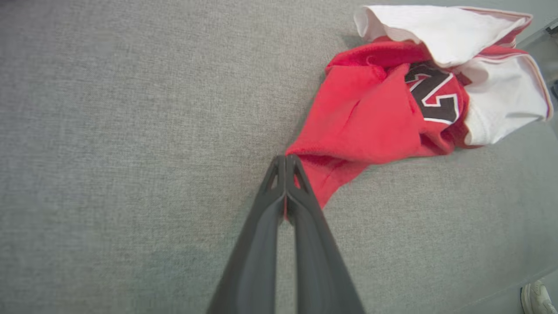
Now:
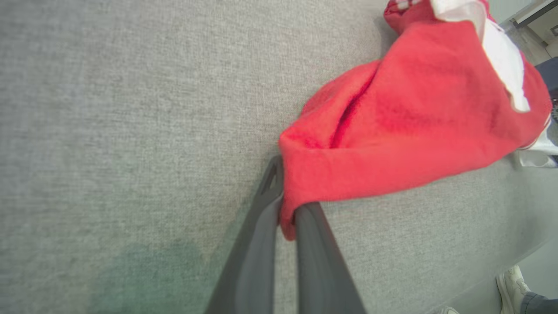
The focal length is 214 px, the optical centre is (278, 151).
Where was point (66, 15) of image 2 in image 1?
[178, 91]
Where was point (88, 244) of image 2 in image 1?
[201, 248]
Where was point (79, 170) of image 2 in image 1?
[194, 200]
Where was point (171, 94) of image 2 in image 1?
[247, 145]
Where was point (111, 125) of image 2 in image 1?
[212, 169]
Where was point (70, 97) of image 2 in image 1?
[186, 150]
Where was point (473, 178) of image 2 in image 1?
[483, 203]
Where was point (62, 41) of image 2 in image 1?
[178, 111]
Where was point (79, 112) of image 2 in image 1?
[192, 160]
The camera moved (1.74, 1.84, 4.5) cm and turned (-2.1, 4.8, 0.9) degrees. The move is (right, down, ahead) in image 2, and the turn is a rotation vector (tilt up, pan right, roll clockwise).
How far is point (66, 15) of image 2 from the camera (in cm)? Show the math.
Match in image 1: (178, 91)
Lens distortion: too large to triangulate
Depth ≈ 9.2 cm
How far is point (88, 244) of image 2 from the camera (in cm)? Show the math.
Match in image 1: (201, 248)
Lens distortion: too large to triangulate
Depth ≈ 7.9 cm
